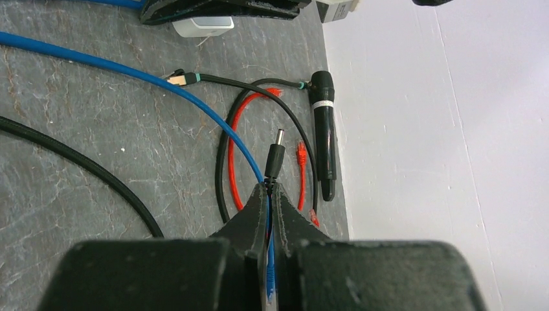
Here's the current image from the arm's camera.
* **the surface at column 500, row 45 or the surface at column 84, row 202 farther away:** the surface at column 500, row 45
* **lens-to-surface at column 332, row 147 distance:** 0.482 m
* **the surface at column 265, row 41 distance to camera:** 0.413 m
* **the surface at column 41, row 101 depth from viewpoint:** 0.161 m
* **distance camera to the surface at column 348, row 183:** 0.610 m
* **the surface at column 171, row 169 range from camera:** 0.231 m
* **distance between the surface at column 84, row 202 and the surface at column 265, row 41:** 0.331 m
